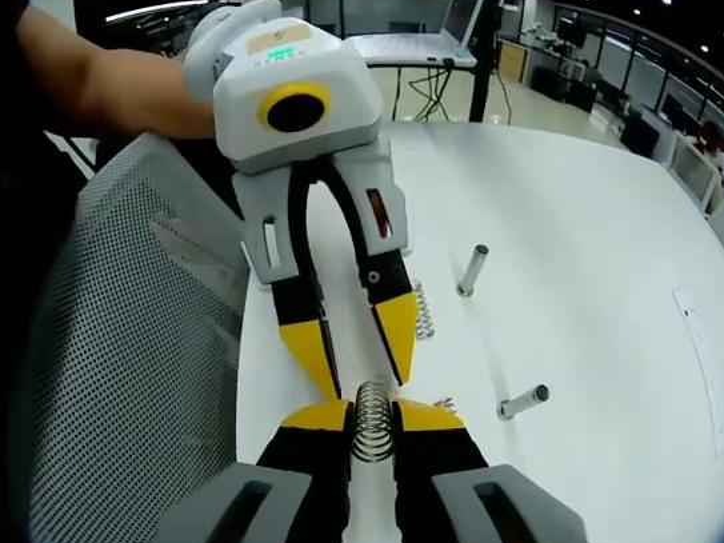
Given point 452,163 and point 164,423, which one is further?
point 452,163

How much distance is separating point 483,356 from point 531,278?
10.8cm

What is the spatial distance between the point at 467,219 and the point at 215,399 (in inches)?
12.77

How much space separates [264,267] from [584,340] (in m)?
0.28

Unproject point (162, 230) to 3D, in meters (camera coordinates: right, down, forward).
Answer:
(-0.173, -0.037, 0.199)

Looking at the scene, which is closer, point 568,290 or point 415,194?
point 568,290

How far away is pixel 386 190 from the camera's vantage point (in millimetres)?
135

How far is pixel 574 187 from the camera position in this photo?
0.36m

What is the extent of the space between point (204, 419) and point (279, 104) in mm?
237

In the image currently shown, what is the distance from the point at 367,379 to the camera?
0.20 meters

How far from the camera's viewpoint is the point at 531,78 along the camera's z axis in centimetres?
312.5

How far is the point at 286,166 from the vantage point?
130 mm

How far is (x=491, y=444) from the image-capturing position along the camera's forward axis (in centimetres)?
16.3

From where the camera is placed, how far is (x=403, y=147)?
42.0 cm

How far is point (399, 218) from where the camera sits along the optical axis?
13.7 centimetres

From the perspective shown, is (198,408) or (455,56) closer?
(198,408)

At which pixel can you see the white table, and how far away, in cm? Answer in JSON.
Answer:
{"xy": [592, 231], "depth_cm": 29.5}

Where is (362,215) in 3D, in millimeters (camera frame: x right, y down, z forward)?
(0, -27, 135)
